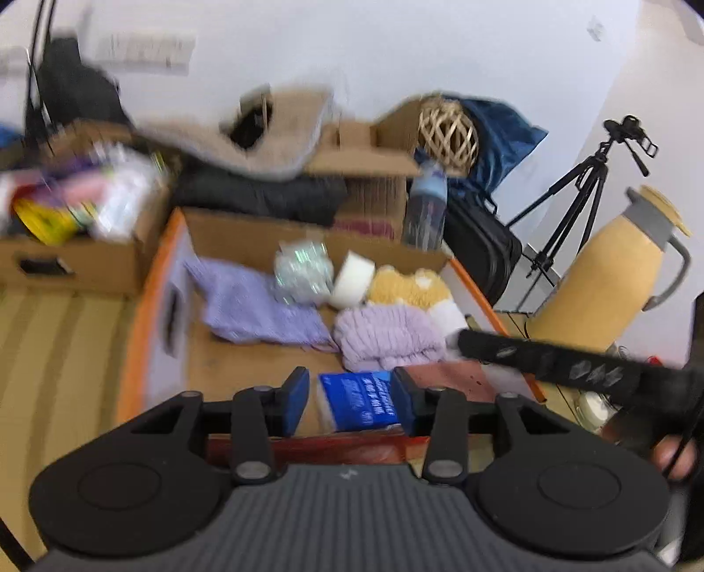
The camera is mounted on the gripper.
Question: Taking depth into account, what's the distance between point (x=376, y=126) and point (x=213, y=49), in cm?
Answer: ~44.3 cm

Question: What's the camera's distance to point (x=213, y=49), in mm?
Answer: ~561 mm

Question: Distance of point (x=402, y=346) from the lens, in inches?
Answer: ~11.8 in

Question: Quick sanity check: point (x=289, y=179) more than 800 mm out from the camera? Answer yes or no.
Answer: no

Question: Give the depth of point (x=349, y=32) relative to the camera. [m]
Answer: ~0.616 m

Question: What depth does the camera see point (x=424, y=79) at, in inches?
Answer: ~29.1 in

